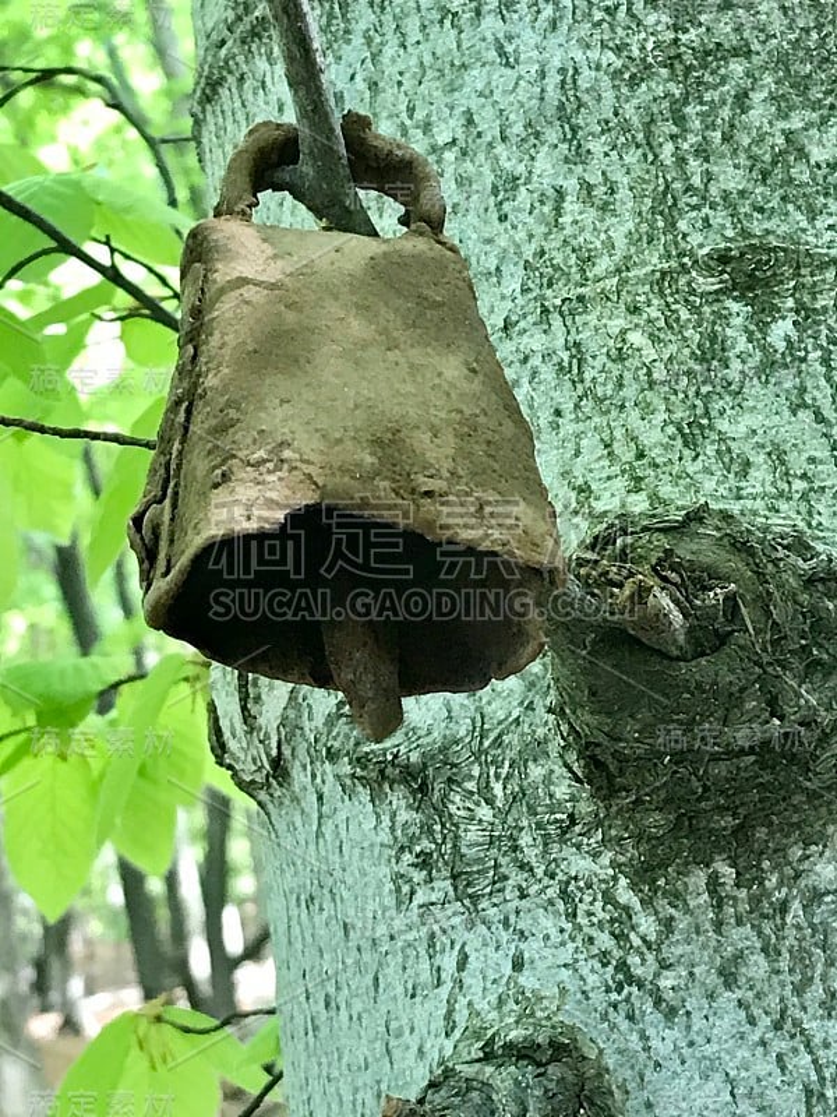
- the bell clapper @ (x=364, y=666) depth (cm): 42
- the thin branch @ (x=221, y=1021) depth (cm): 79
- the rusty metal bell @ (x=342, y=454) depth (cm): 38
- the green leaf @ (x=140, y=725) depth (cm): 77
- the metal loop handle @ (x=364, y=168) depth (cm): 46
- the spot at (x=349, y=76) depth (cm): 59
